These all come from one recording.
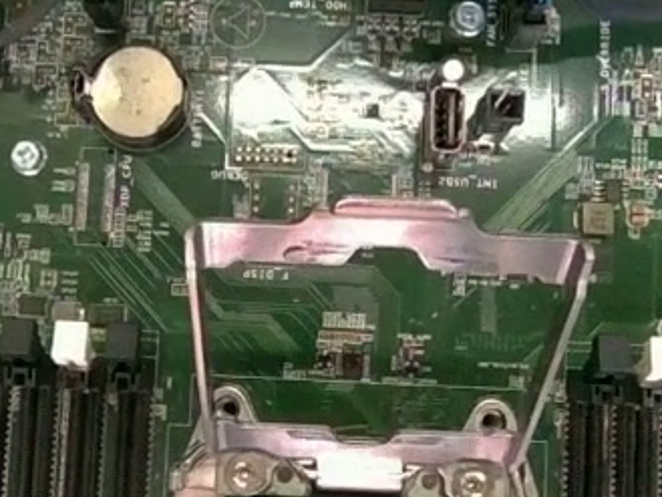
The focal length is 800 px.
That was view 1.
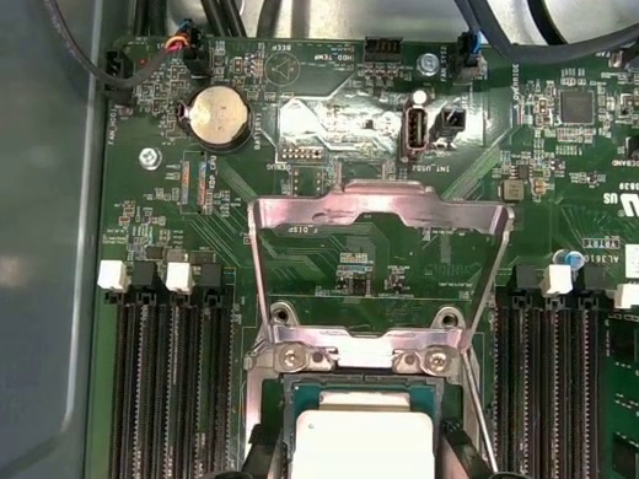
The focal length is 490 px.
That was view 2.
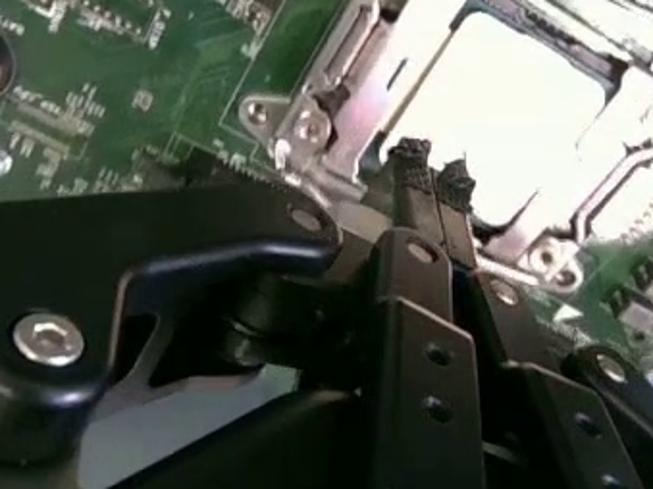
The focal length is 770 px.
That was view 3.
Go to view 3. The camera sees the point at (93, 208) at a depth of 93 mm.
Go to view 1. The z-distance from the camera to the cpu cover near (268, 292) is 170 mm.
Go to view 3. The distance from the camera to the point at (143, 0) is 174 mm.
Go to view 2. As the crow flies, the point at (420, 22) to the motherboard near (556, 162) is 73 mm.
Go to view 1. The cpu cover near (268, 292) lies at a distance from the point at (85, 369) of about 41 mm.
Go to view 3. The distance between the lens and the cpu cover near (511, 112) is 174 mm.
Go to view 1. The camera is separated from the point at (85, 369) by 156 mm.
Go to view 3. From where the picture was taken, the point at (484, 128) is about 176 mm away.
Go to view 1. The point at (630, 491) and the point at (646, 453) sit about 9 mm from each other.
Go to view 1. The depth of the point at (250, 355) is 168 mm.
